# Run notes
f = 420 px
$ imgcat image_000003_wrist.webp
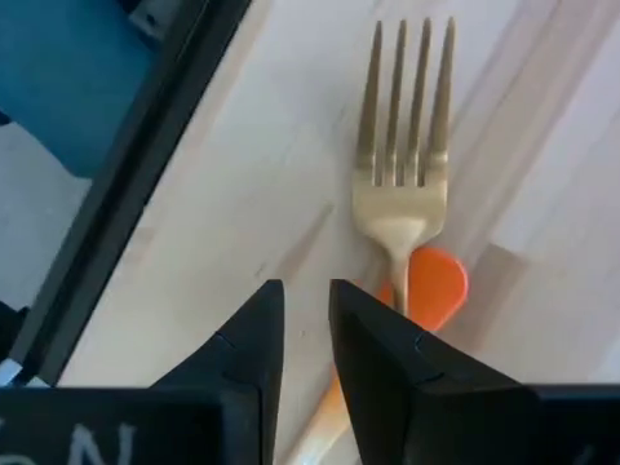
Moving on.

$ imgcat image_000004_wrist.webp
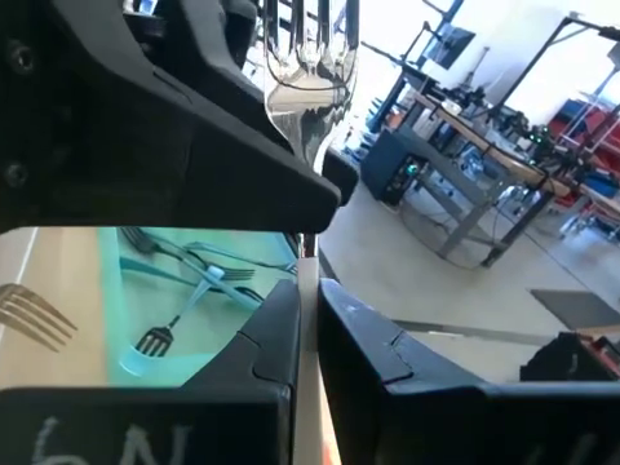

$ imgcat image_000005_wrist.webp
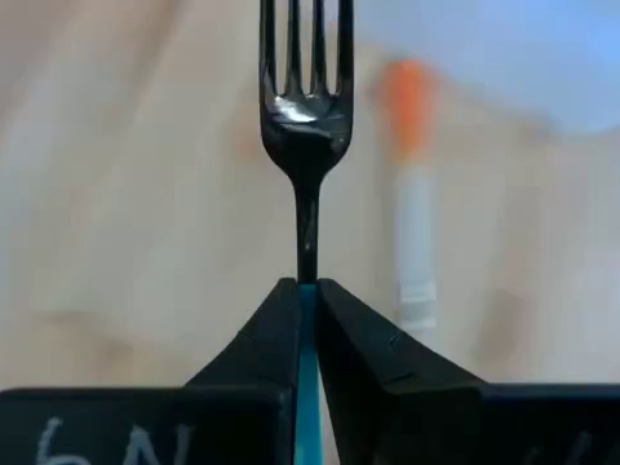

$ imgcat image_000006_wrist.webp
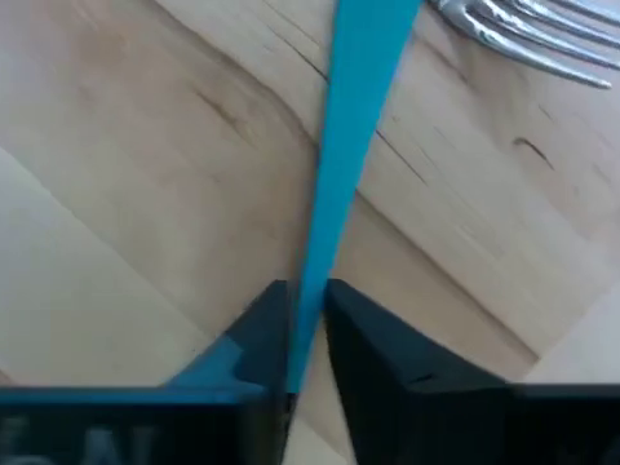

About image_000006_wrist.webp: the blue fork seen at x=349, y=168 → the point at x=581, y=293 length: 7.2 centimetres
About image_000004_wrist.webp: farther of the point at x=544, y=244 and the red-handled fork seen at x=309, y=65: the point at x=544, y=244
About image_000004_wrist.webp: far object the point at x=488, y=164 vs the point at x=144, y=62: the point at x=488, y=164
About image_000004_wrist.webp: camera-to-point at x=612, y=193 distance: 477.4 centimetres
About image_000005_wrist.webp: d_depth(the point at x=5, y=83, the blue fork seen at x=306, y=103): 7.3 centimetres
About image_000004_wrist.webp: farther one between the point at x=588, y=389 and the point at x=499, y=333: the point at x=499, y=333
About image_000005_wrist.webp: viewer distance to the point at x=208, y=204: 17.7 centimetres
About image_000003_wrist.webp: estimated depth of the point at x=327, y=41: 12.6 centimetres
